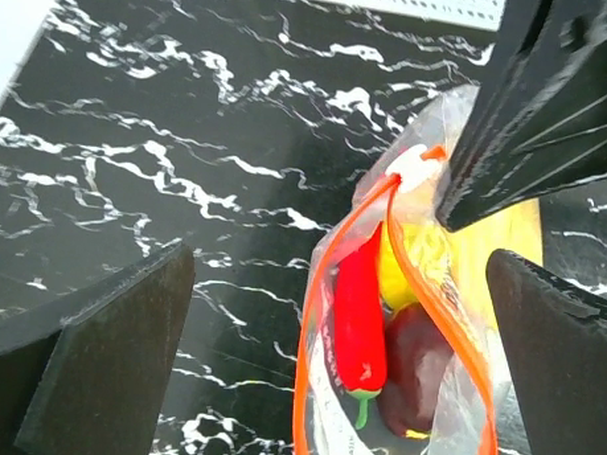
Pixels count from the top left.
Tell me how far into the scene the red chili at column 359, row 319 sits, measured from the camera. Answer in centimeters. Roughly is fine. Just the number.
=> 31
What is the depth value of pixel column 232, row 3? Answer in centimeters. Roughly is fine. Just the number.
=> 53
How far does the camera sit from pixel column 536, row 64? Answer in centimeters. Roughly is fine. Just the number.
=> 14
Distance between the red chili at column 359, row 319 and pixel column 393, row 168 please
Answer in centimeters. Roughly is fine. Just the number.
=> 16
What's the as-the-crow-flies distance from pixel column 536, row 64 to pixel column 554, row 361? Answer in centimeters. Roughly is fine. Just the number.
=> 9
